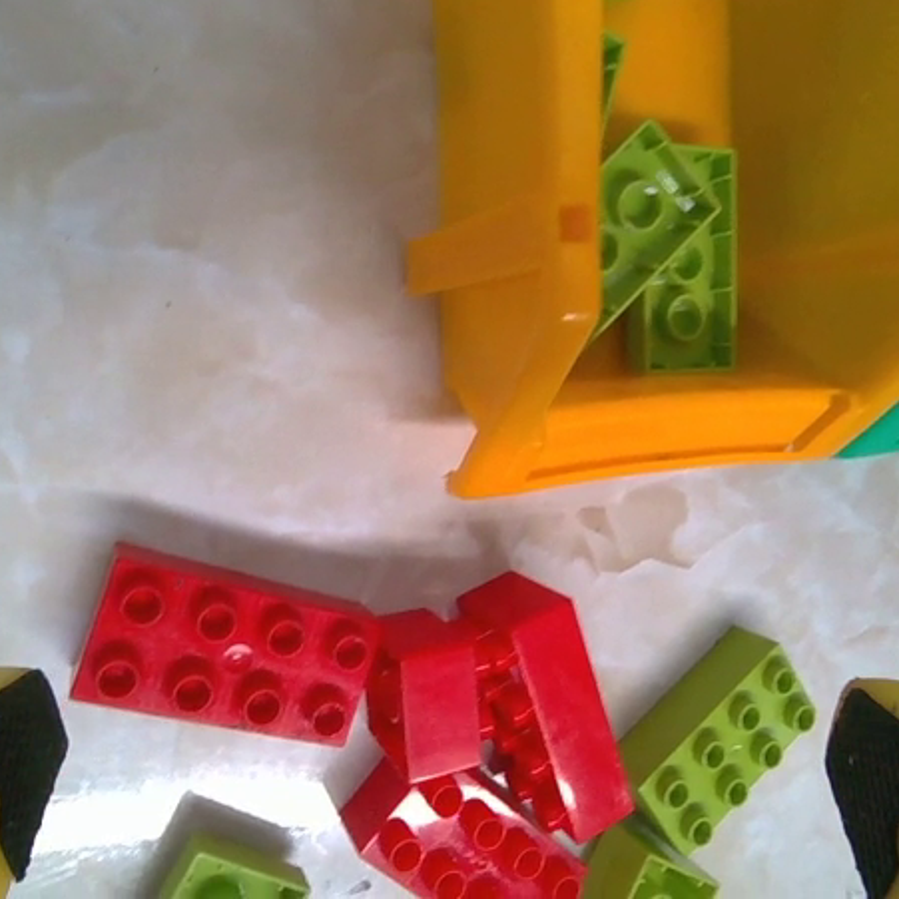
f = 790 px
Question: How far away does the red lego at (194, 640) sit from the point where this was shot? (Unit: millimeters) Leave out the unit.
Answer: 172

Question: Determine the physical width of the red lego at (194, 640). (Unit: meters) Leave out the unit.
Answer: 0.033

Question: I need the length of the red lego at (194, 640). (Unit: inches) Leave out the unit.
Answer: 2.5

